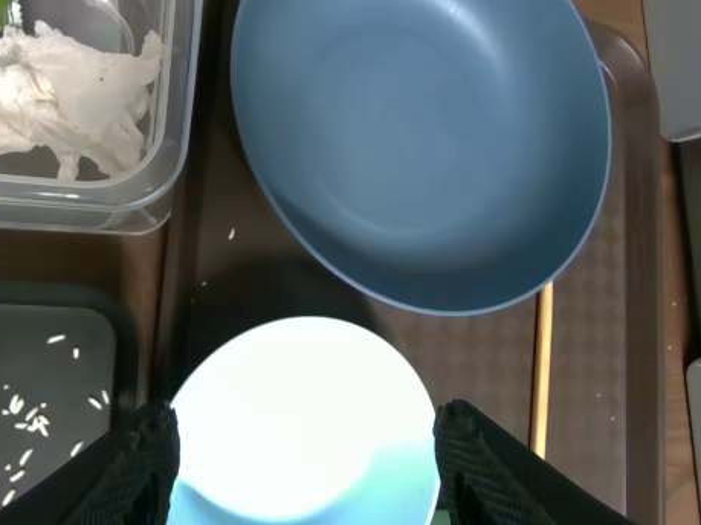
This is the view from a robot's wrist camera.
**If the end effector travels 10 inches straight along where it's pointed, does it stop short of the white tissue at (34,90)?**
no

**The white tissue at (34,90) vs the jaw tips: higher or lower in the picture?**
higher

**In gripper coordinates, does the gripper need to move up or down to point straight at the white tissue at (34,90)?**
up

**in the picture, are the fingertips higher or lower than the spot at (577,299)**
lower

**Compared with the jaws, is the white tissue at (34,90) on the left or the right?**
left

